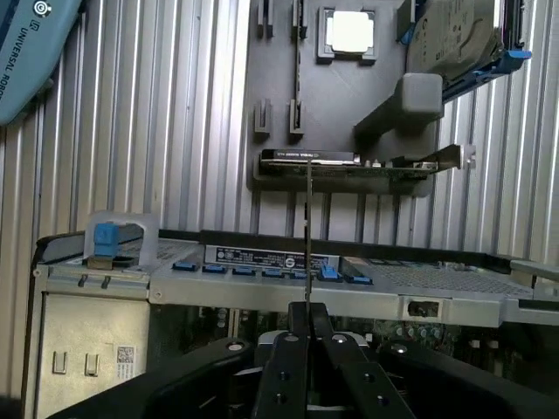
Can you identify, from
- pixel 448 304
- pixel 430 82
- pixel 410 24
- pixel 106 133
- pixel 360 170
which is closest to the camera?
pixel 448 304

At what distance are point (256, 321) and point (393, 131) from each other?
255mm

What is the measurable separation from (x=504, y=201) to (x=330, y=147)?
21.2 centimetres

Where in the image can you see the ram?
[308, 236]

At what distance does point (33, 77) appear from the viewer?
0.336 metres

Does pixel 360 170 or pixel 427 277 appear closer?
pixel 427 277

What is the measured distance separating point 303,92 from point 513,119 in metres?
0.245

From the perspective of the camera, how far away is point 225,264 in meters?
0.366

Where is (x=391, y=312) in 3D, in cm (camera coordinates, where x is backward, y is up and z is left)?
(-21.6, -6.3, -7.1)

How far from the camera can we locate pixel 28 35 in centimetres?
33.2

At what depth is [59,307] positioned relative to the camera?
0.692ft

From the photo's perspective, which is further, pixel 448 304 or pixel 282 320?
pixel 282 320

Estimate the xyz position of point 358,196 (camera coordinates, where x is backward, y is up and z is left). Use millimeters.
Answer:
(-387, 19, -90)

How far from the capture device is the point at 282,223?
0.384 m

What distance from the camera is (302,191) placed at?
38.2 cm

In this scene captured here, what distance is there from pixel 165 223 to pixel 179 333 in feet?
0.412

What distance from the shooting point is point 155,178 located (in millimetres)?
377

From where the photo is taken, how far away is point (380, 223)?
388 millimetres
